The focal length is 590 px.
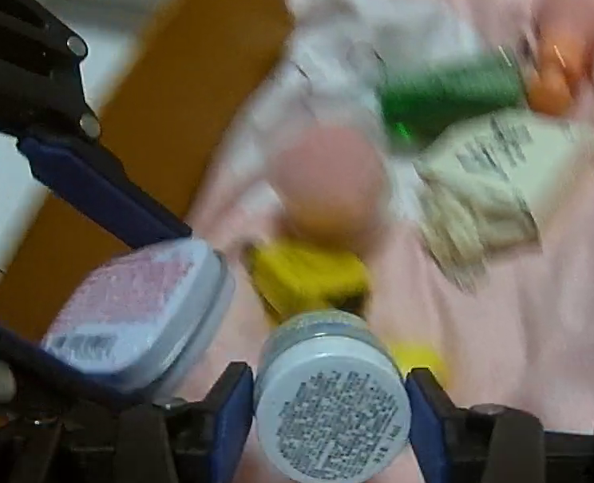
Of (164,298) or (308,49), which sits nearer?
(164,298)

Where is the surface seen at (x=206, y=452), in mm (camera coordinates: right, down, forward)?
(-16, 37, 101)

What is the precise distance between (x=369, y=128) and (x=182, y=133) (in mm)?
90

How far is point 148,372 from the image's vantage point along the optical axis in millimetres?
138

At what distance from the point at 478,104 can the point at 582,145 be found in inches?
2.31

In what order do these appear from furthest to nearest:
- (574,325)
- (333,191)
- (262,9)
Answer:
(262,9) → (333,191) → (574,325)

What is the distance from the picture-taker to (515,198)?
0.839ft

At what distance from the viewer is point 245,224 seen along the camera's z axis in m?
0.307

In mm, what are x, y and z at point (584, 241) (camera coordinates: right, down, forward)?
(127, 0, 243)

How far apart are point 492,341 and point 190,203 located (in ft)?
0.544

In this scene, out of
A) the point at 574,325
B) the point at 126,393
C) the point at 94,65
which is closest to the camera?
the point at 126,393

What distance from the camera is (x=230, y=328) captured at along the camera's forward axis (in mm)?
279

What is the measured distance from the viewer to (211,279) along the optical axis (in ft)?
0.505

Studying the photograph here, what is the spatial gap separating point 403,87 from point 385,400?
210 mm

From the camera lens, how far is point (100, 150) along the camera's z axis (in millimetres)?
165

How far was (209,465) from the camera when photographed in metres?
0.100

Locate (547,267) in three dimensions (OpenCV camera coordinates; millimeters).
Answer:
(112, 12, 252)

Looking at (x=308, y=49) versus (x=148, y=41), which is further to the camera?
(x=308, y=49)

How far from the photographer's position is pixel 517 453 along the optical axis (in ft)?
0.273

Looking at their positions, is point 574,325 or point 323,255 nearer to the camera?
point 574,325

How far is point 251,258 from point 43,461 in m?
0.211

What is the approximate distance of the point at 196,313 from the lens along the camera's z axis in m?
0.147

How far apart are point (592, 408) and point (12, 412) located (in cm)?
18.8
